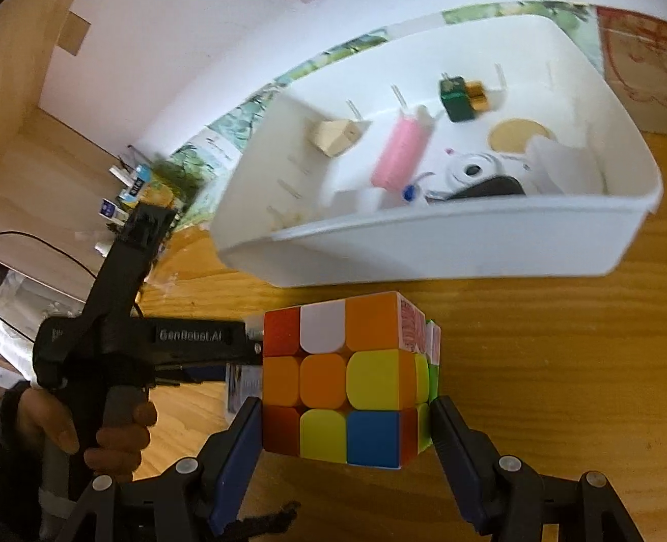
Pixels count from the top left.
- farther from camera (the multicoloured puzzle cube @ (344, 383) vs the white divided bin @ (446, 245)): white divided bin
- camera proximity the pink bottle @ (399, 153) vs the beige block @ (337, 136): pink bottle
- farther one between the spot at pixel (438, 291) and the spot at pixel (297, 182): spot at pixel (297, 182)
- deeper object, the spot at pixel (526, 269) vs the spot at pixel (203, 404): spot at pixel (203, 404)
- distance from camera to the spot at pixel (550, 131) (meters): 0.21
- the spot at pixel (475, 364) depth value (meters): 0.17
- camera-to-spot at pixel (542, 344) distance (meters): 0.15
